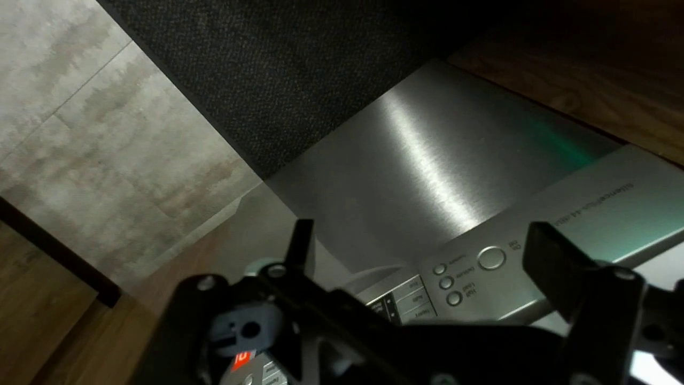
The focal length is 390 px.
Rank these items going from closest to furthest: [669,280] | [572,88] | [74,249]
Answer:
[669,280] → [572,88] → [74,249]

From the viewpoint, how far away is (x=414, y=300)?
1.079 ft

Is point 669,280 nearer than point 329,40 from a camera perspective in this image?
Yes

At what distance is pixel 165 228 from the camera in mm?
1145

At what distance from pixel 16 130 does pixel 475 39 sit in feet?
3.776

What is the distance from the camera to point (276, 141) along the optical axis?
104.9 centimetres

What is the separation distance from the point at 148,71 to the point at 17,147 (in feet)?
1.364

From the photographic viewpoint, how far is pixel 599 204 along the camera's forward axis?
298 millimetres

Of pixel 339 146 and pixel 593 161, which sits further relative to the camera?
pixel 339 146

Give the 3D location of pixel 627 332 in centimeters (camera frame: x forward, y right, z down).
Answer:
(8.4, 6.1, 3.0)

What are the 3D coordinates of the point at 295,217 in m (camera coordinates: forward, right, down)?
(0.677, -0.084, 0.041)

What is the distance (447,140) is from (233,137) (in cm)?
66.4

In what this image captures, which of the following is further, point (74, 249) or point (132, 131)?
point (74, 249)

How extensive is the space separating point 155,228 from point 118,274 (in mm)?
214

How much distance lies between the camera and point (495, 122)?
498 millimetres

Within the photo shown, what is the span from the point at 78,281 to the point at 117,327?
0.873 ft

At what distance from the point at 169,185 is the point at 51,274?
366 millimetres

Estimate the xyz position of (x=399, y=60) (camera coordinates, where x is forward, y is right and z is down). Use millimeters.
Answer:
(976, 138, -334)

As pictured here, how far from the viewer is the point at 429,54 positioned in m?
0.972

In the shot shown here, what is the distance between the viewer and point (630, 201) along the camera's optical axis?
0.936ft

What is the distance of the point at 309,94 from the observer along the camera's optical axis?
3.291 feet

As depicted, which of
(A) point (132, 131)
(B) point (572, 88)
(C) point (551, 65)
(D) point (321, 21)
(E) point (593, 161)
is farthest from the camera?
(A) point (132, 131)

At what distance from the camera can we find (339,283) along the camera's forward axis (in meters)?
0.437
